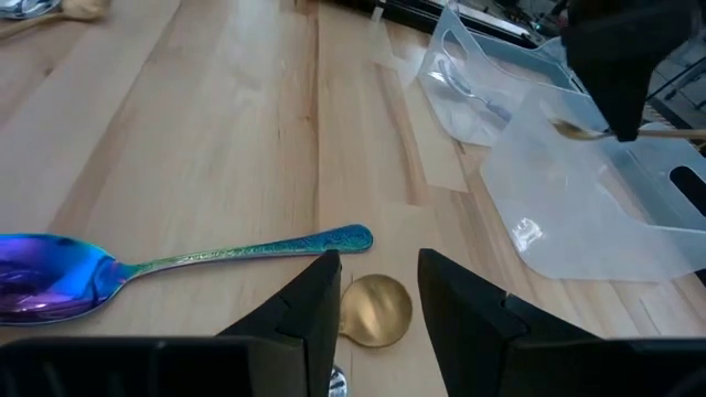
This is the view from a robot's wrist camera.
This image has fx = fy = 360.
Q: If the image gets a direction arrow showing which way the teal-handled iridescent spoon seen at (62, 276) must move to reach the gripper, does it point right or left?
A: Right
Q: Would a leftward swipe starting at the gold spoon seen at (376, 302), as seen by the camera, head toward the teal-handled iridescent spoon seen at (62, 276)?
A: Yes
